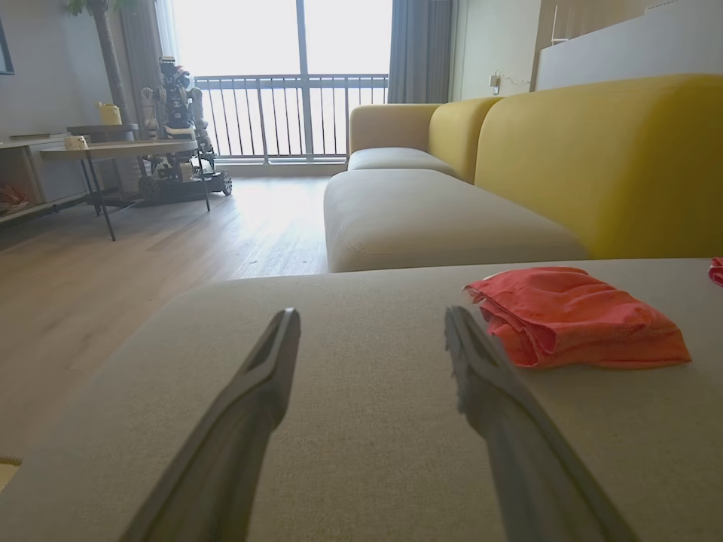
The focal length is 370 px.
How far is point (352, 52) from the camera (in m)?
3.792
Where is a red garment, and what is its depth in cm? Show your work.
Location: (565, 321)
Endpoints: (485, 317), (666, 317)
Apparent size = 666 - 485 = 181 px
Physical size ~ 16.0 cm
Depth = focal length * physical size / apparent size = 370 * 16.0 / 181 = 32.7 cm
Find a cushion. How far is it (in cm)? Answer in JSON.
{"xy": [391, 156], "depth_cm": 213.4}
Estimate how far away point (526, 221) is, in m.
0.901
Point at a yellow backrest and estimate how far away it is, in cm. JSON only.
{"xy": [642, 159], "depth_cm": 73.2}
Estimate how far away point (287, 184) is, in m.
3.331
